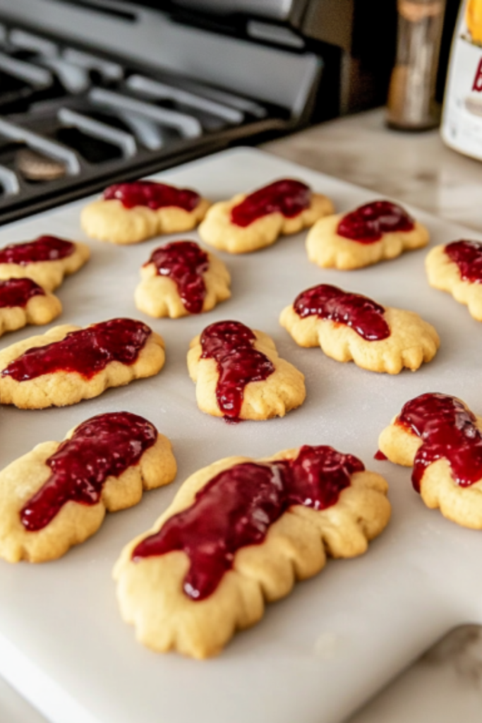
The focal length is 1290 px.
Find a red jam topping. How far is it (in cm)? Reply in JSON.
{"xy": [247, 511], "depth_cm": 37.8}
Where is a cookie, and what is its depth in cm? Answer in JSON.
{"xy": [244, 544], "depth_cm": 37.1}
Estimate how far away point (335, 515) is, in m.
0.385
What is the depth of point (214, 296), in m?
0.511
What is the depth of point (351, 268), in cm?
53.2
